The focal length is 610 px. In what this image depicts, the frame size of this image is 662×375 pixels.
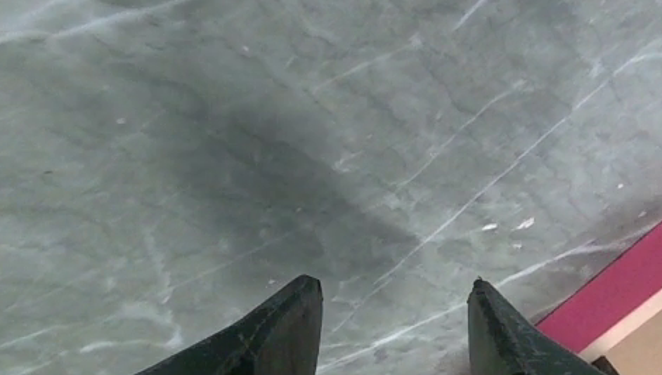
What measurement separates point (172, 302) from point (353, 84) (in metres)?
0.07

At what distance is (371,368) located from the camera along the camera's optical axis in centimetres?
20.8

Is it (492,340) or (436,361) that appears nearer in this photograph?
(492,340)

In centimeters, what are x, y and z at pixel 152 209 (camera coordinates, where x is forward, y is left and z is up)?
(13.7, 3.8, -0.5)

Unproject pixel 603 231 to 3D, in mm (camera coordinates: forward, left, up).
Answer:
(194, -92, -15)

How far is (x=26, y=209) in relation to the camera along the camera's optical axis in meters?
0.13

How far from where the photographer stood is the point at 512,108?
0.15 m

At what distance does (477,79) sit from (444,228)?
49 mm

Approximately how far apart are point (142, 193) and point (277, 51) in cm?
4.2

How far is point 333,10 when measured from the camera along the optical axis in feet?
0.39

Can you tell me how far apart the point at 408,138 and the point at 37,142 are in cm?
7.6

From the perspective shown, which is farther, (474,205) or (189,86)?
(474,205)

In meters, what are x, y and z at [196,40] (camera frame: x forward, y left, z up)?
(0.115, 0.024, 0.026)

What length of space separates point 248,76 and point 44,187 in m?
0.04

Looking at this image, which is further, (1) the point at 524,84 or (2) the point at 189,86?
(1) the point at 524,84

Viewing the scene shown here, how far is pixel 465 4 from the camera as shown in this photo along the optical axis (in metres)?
0.12

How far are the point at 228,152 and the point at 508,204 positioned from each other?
8.2 centimetres

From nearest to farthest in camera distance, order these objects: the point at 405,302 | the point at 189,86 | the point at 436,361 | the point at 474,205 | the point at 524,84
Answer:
the point at 189,86, the point at 524,84, the point at 474,205, the point at 405,302, the point at 436,361

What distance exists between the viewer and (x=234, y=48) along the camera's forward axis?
11.7 centimetres

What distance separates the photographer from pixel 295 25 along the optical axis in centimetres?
11.8

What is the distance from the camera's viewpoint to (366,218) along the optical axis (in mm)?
158

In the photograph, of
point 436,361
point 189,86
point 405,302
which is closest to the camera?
point 189,86

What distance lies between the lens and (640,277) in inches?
7.92
